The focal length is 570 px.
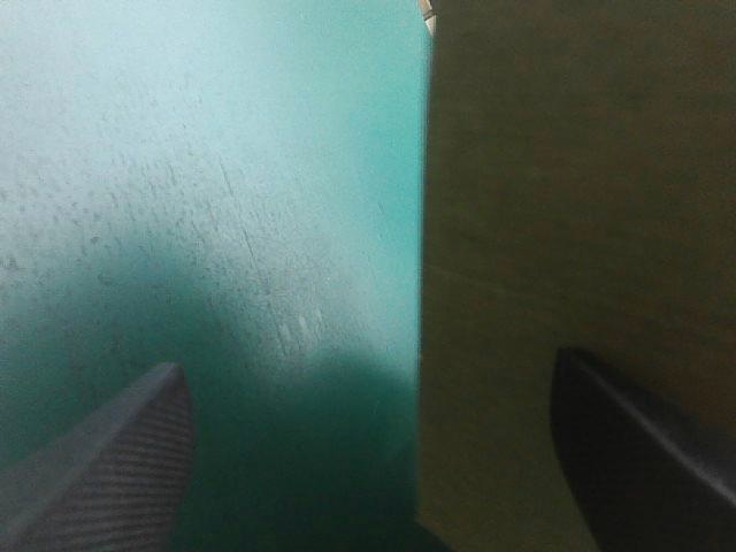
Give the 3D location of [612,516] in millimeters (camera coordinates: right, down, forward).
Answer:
(41, 45, 96)

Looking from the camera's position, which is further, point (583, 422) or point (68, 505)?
point (583, 422)

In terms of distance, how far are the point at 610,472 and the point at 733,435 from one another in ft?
0.085

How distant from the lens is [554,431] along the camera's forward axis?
118 millimetres

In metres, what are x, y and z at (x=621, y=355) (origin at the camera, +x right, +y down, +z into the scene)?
(0.051, 0.021, 0.113)

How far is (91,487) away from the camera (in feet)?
0.262

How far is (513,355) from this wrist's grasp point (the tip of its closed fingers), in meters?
0.036

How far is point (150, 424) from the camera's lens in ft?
0.323

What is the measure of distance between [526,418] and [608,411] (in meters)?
0.041

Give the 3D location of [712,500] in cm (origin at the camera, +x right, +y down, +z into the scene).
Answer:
(4.1, 3.0, 6.8)

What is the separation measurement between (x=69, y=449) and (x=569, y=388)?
0.086 m

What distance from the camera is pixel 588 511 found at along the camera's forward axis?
0.105m

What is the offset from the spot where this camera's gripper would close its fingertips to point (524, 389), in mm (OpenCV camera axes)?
(36, 1, 11)

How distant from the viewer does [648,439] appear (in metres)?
0.084

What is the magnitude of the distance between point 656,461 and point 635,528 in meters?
0.015

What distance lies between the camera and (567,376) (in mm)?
110

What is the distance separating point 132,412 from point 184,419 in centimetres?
2.1

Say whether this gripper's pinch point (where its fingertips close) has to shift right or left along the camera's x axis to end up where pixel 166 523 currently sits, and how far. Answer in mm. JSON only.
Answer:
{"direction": "left", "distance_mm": 38}

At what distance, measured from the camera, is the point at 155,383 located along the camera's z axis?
104 millimetres

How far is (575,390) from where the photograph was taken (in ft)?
0.349

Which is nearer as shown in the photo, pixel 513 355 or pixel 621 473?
pixel 621 473

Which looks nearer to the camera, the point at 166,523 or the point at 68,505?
the point at 68,505

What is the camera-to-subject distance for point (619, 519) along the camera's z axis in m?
0.093
